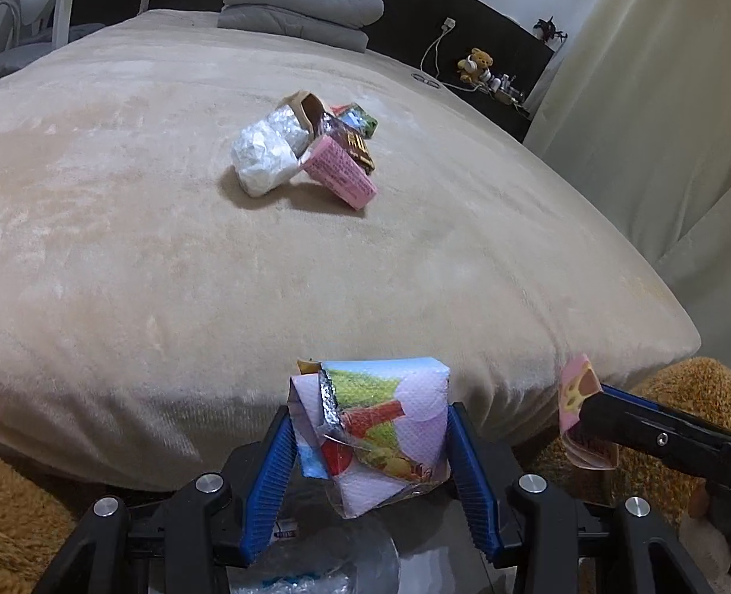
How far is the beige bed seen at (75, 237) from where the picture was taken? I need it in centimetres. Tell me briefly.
It's about 17.6 cm away.
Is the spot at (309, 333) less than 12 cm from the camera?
Nope.
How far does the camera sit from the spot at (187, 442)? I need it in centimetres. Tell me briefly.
It's 18.0 cm away.
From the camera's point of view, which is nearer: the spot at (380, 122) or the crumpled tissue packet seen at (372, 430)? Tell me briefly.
The crumpled tissue packet seen at (372, 430), I think.
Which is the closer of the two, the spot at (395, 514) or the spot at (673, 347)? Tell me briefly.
The spot at (673, 347) is closest.
